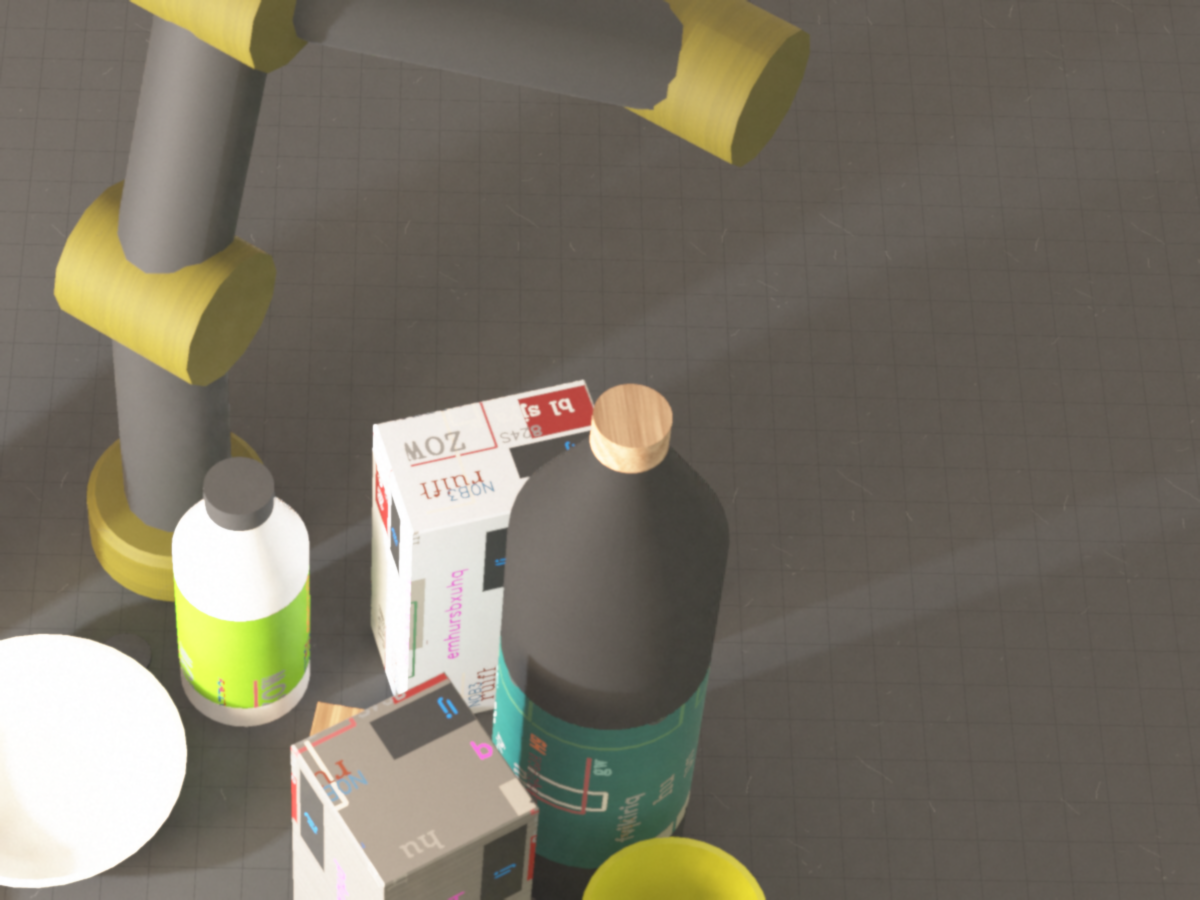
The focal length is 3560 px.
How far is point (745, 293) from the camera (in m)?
1.779
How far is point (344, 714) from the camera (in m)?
1.592
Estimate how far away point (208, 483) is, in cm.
151.2
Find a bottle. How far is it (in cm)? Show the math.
Pixel: (608, 638)
Edges: (500, 635), (711, 651)
Span in the image = √((711 - 500)² + (651 - 635)²) = 212 px
Physical span ≈ 8.5 cm
Depth = focal length × physical span / span in the image = 3560 × 8.5 / 212 = 142.7 cm
